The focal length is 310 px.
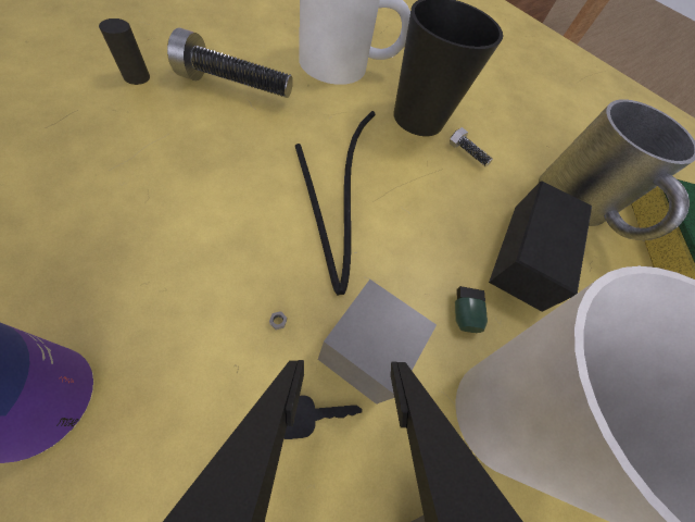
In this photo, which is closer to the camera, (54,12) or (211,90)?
(211,90)

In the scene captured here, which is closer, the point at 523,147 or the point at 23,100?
the point at 23,100

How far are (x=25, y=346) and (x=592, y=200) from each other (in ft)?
1.215

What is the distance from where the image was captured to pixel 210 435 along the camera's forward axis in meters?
0.165

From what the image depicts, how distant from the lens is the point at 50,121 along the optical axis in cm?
24.9

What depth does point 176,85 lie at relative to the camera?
0.291 m

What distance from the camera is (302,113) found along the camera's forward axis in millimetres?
299

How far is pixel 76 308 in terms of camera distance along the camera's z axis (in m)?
0.185

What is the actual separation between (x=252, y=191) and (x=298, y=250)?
64 millimetres

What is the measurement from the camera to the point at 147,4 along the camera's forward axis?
0.346 meters

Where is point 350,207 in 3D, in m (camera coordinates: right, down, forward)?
(0.002, -0.043, 0.248)

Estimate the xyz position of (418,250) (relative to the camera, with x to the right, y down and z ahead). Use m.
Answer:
(0.055, -0.008, 0.243)

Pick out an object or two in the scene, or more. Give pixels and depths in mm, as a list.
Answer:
- cube (375, 342): 158 mm
- bolt (469, 146): 297 mm
- nut (278, 315): 199 mm
- block (543, 248): 216 mm
- plug (470, 310): 208 mm
- cup (634, 386): 153 mm

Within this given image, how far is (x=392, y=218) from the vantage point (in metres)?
0.255

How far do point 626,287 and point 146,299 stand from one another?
0.247m

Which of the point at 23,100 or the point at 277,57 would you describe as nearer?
the point at 23,100

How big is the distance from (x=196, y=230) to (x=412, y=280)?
0.159 meters

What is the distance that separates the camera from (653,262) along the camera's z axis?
272 millimetres
